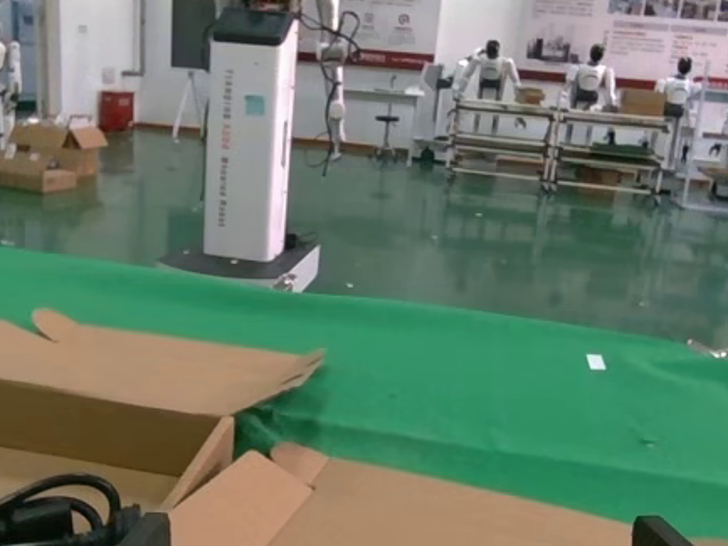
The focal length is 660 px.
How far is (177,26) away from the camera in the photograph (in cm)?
631.9

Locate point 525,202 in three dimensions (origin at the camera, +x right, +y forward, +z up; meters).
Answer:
(1.309, 5.364, 0.575)

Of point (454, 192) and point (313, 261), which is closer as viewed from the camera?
point (313, 261)

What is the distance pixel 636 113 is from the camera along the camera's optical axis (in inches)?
219.90

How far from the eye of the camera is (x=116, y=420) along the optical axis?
463 millimetres

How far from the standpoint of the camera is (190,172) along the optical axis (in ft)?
17.980

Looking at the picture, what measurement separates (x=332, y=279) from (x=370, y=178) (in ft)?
8.454

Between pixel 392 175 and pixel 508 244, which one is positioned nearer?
pixel 508 244

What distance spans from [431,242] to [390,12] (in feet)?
10.612

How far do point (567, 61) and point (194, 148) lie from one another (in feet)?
12.026

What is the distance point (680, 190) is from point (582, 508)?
5843 millimetres

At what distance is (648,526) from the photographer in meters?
0.148

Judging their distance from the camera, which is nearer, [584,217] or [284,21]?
[284,21]

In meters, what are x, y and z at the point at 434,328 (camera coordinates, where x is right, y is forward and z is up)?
(0.081, 0.758, -0.063)

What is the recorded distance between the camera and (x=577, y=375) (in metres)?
0.670

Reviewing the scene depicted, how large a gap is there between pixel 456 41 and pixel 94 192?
368.1 centimetres

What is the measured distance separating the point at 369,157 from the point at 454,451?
6.206 m

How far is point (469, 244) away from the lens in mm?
4126

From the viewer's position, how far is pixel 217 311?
769 millimetres

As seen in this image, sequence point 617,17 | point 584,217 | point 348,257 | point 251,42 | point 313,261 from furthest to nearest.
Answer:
point 617,17
point 584,217
point 348,257
point 313,261
point 251,42

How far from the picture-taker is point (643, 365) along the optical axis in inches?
27.49

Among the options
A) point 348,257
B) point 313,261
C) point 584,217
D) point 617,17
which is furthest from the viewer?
point 617,17

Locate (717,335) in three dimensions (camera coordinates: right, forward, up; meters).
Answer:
(1.582, 2.970, -0.278)
